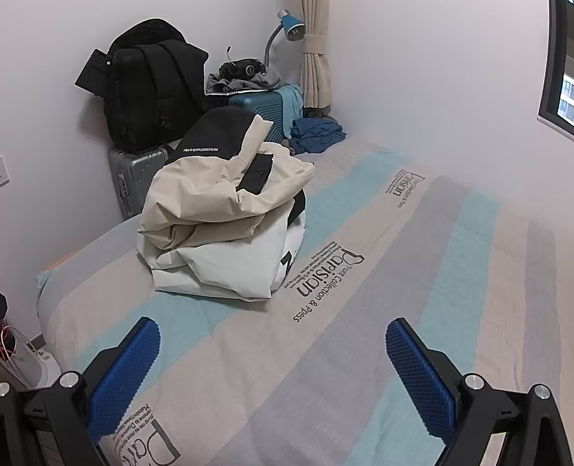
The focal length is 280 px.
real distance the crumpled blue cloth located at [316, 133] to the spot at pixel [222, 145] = 89.3 cm
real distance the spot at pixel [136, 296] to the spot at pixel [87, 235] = 73.7 cm
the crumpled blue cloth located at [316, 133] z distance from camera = 132.1 cm
